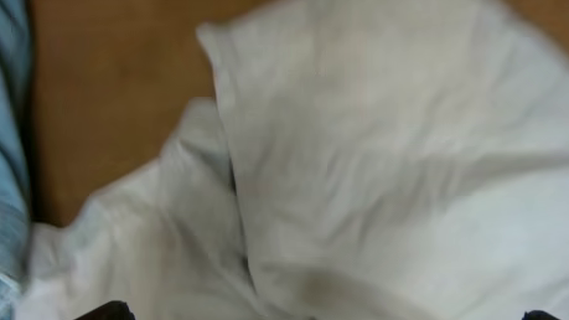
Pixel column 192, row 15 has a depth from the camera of 0.33 m.
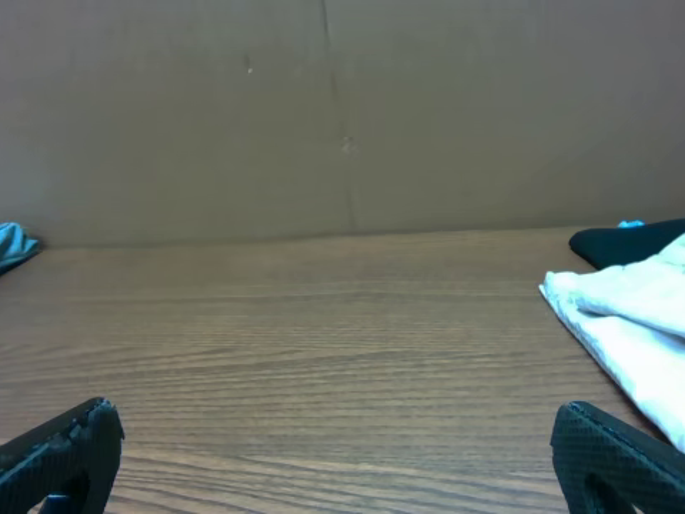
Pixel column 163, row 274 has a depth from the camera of 0.61 m.
